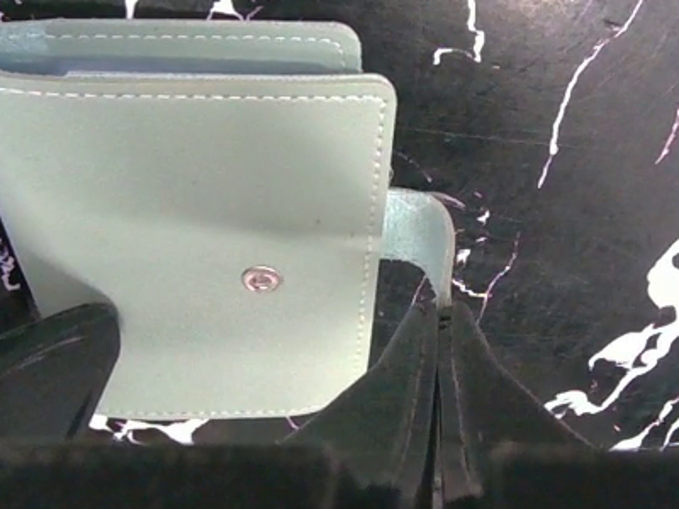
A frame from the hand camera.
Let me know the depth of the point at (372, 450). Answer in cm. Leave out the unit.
7.8
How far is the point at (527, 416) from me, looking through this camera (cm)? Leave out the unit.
8.7
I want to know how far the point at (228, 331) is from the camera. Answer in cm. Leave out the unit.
18.3
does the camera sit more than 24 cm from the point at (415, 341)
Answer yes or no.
No
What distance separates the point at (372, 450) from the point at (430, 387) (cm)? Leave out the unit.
2.4
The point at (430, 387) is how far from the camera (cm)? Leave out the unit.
10.0
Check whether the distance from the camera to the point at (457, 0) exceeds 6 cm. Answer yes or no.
Yes
